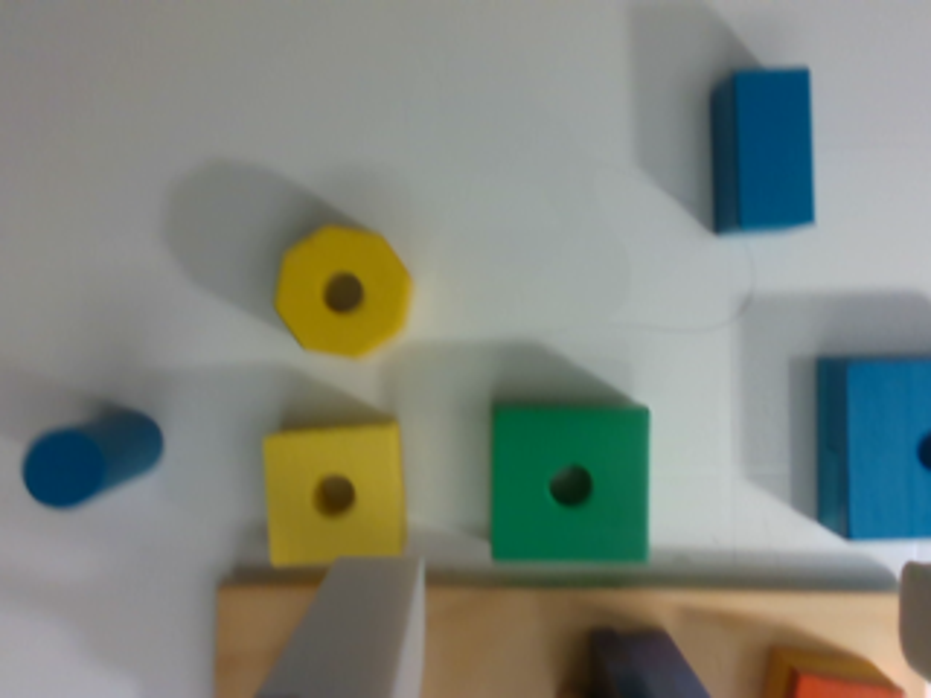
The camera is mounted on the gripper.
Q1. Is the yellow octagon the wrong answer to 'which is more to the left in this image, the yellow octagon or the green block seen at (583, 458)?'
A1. no

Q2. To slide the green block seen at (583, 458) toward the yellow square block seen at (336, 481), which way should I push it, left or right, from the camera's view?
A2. left

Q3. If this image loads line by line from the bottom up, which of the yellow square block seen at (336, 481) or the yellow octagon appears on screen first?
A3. the yellow square block

